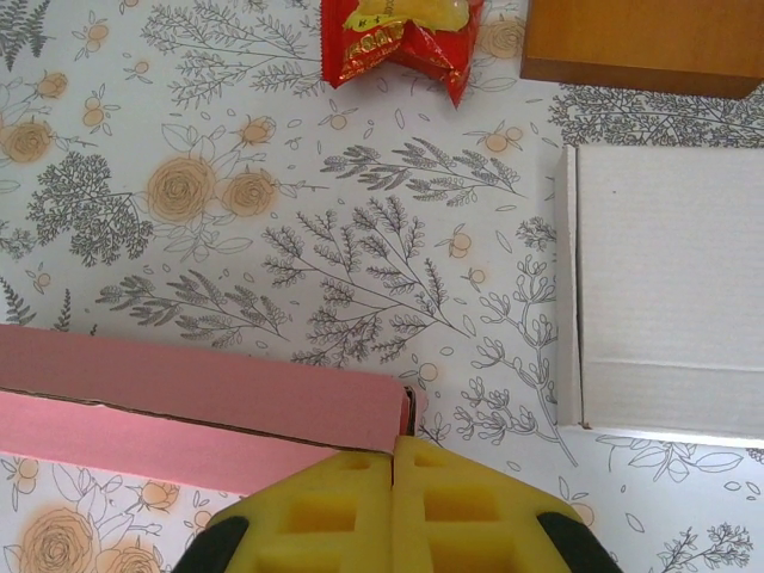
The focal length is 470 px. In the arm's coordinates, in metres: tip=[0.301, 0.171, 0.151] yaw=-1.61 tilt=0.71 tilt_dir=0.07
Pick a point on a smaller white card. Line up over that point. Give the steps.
Smaller white card: pixel (669, 287)
Where the gripper would land: (415, 433)
Gap right in the image ~ 0.113 m
Gap up in the image ~ 0.060 m
Image right, in the arm's axes = (cos(yaw), sin(yaw)) = (cos(-1.61), sin(-1.61)) = (-0.039, -0.999)
Image up, in the arm's axes = (-sin(yaw), cos(yaw)) = (0.999, -0.039)
Move = gap right * image right + gap up * image up = 0.113 * (-0.039, -0.999) + 0.060 * (0.999, -0.039) = (0.056, -0.115) m
Goal = tip + move = (0.301, 0.171) + (0.056, -0.115) = (0.357, 0.056) m
Length of the move = sqrt(0.056**2 + (-0.115)**2) = 0.128 m
Lined up before the move (within 0.02 m)? 0.128 >= 0.02, so no
